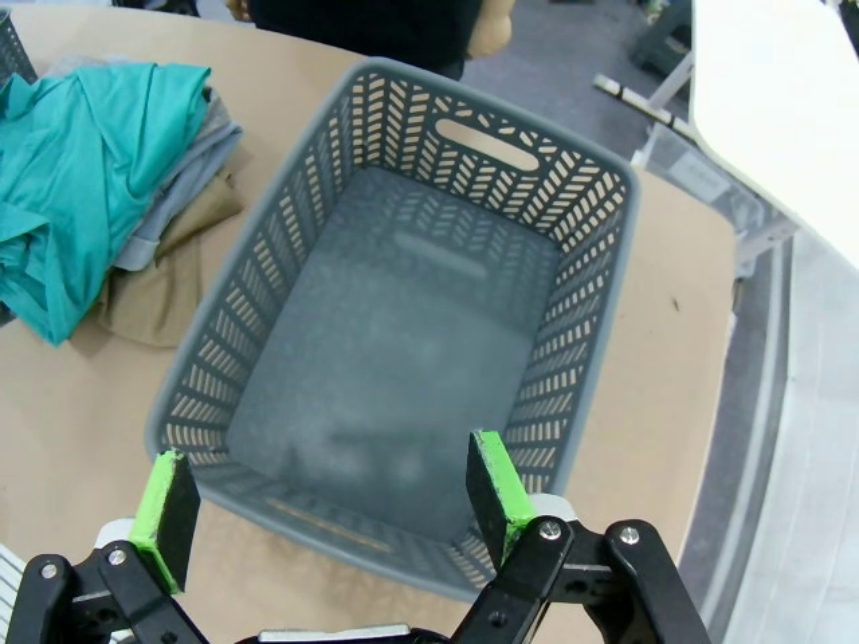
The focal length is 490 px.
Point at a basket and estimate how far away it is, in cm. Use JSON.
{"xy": [412, 295], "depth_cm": 40.7}
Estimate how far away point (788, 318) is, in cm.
143.6
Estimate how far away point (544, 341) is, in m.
0.390
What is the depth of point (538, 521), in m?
0.099
